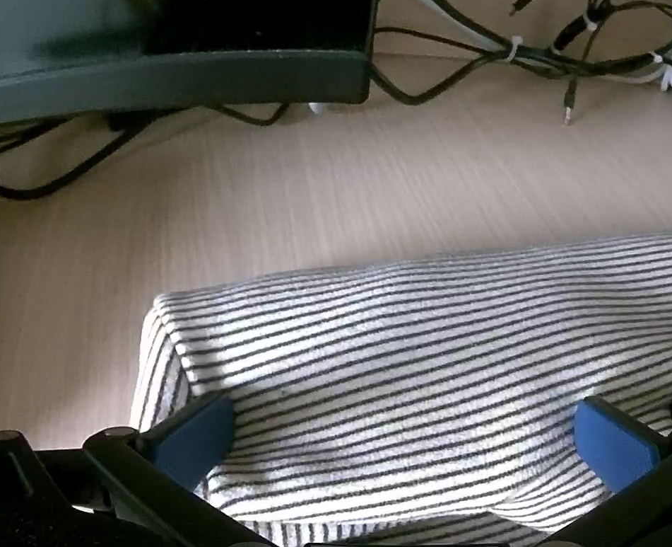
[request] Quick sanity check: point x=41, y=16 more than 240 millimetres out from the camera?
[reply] nope
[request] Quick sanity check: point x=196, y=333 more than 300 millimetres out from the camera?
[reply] nope
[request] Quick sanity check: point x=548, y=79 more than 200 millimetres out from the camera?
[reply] yep
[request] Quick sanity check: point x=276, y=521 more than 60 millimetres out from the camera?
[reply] yep
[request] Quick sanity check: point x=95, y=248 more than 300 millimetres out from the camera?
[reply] nope
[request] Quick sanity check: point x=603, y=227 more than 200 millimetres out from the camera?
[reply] yep
